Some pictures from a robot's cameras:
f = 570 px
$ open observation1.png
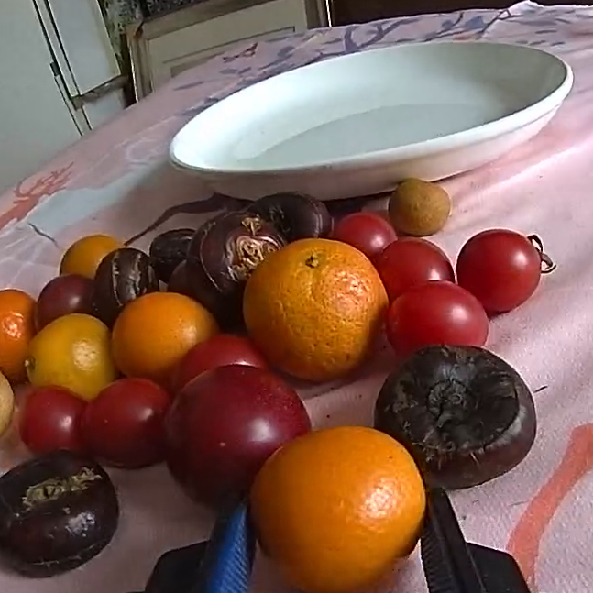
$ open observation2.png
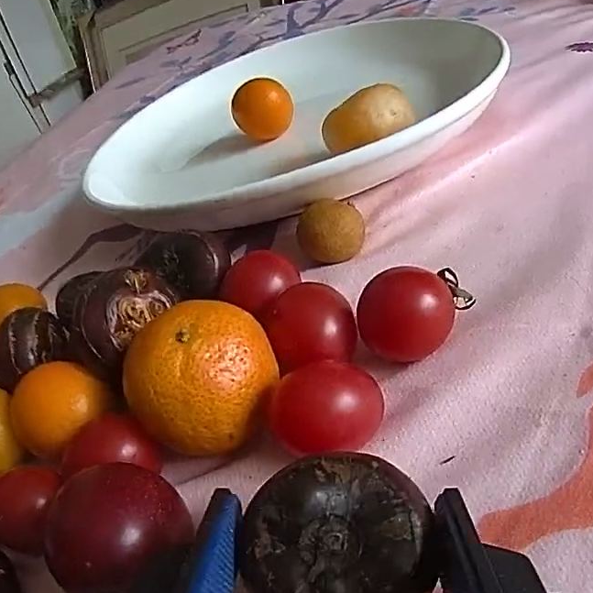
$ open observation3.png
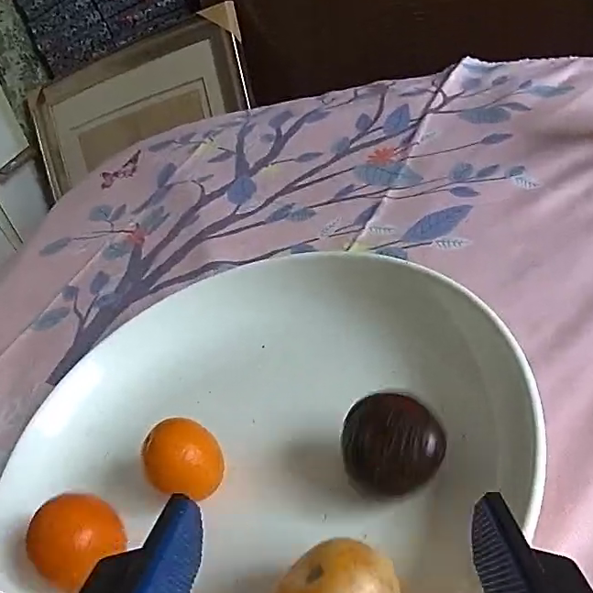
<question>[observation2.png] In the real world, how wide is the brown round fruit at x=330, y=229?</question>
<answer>Roughly 2.8 cm.</answer>
